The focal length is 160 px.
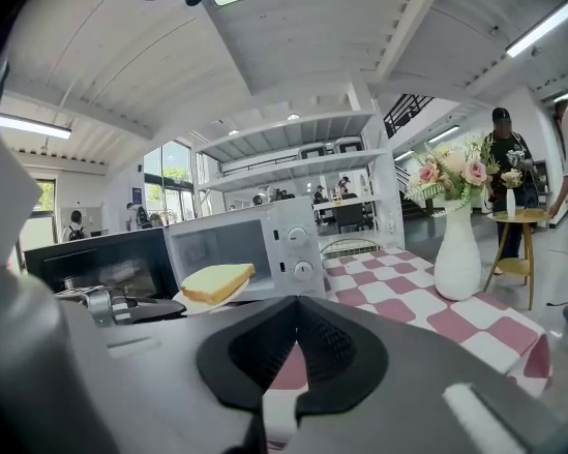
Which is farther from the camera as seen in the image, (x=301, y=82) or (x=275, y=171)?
(x=301, y=82)

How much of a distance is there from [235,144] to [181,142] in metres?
5.297

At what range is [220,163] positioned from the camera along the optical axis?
2.018 metres

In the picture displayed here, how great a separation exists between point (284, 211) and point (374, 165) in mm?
1718

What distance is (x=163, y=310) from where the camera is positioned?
0.178 m

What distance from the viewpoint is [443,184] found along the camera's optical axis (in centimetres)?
18.8

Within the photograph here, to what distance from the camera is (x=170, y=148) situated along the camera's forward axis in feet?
15.376

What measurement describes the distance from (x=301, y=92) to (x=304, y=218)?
7.638 feet

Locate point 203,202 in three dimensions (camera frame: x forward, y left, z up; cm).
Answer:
(159.0, 86.6, 25.9)

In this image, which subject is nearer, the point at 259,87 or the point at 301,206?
the point at 301,206

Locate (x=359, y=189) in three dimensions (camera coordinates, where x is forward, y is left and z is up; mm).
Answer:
(4153, -2182, 1083)

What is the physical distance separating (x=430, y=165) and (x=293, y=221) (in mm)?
287

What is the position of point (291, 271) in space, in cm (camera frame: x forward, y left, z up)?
(33.8, -1.5, -9.8)

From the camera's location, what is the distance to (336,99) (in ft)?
11.584

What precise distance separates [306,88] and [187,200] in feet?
18.309

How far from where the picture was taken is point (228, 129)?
16.212 feet

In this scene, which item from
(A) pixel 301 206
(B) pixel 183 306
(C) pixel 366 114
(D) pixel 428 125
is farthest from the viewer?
(D) pixel 428 125

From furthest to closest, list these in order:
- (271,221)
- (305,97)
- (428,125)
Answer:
(428,125)
(305,97)
(271,221)

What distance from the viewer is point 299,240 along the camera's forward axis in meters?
0.310

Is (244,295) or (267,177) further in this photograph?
(267,177)

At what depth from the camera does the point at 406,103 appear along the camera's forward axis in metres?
2.937

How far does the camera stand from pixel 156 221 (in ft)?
13.441

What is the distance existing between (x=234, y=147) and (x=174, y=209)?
4.689 m
